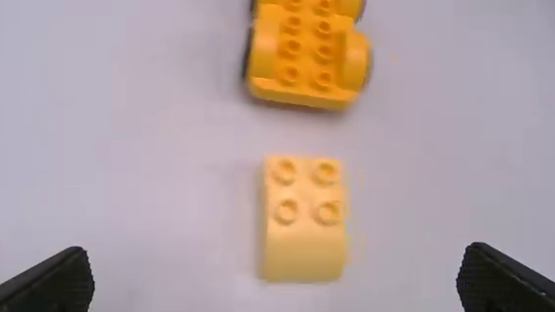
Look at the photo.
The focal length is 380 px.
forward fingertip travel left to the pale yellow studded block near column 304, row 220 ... 4.3cm
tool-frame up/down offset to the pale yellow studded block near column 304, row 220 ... down: 2.2cm
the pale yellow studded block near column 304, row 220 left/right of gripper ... right
